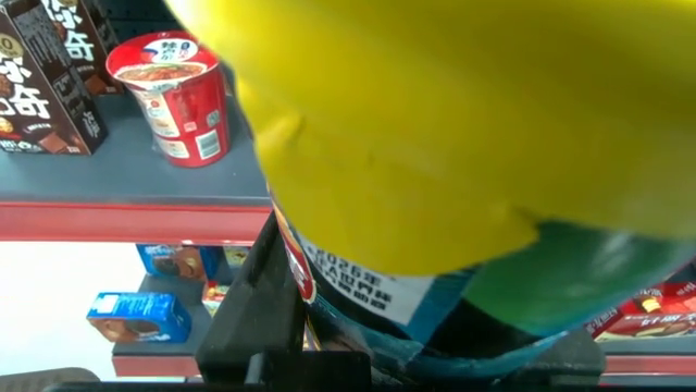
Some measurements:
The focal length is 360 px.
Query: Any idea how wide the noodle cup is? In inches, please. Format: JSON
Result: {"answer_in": 3.1}
